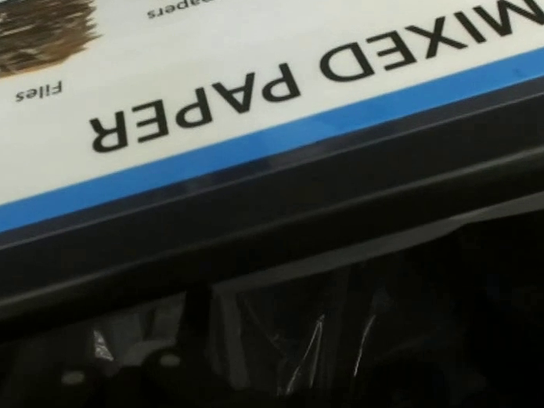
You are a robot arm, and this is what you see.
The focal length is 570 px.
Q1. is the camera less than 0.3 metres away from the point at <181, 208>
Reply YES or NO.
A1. YES

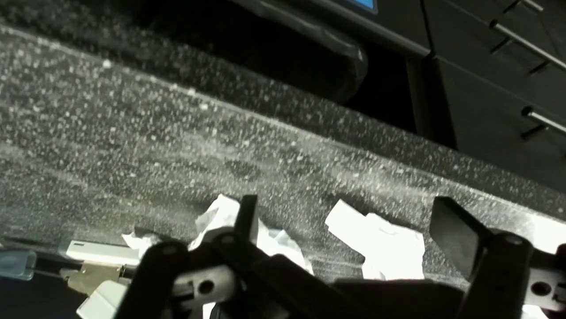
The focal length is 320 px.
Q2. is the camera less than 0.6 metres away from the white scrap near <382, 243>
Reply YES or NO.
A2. YES

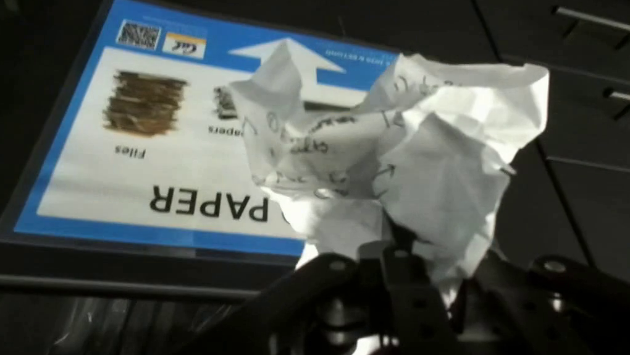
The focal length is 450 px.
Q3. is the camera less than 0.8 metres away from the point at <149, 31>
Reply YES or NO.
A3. YES

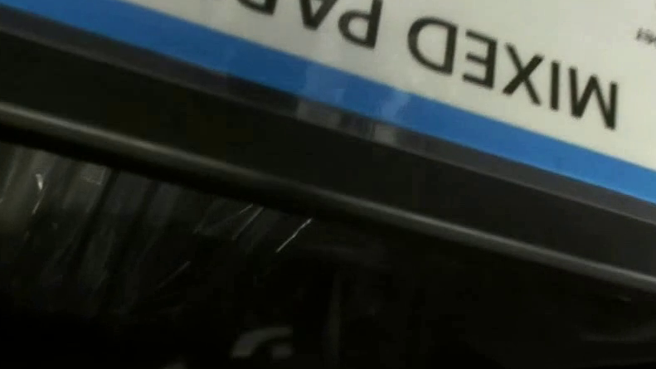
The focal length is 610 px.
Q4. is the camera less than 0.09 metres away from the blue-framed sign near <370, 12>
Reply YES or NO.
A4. NO

